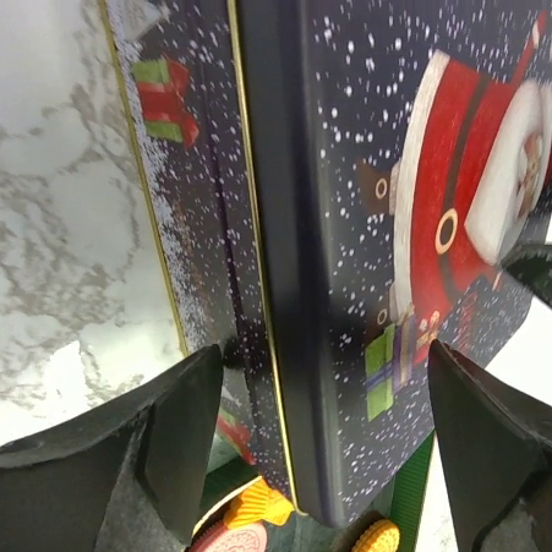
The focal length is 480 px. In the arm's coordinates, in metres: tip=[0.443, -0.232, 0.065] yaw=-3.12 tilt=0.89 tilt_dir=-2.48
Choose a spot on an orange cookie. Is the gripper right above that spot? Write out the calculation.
Orange cookie: at (373, 551)
Where the gripper would land: (322, 355)
Gap right in the image: about 0.091 m
Gap up in the image: about -0.208 m
Image right, in the arm's axes = (cos(yaw), sin(yaw)) = (cos(-3.12), sin(-3.12)) = (-1.000, -0.022)
Image up, in the arm's axes = (-sin(yaw), cos(yaw)) = (0.022, -1.000)
Move = gap right * image right + gap up * image up = 0.091 * (-1.000, -0.022) + (-0.208) * (0.022, -1.000) = (-0.096, 0.206) m
New position = tip + move = (0.443, -0.232) + (-0.096, 0.206) = (0.347, -0.026) m
Length of the move = sqrt((-0.096)^2 + 0.206^2) = 0.227 m
Lined up (within 0.02 m)? 0.227 >= 0.02, so no
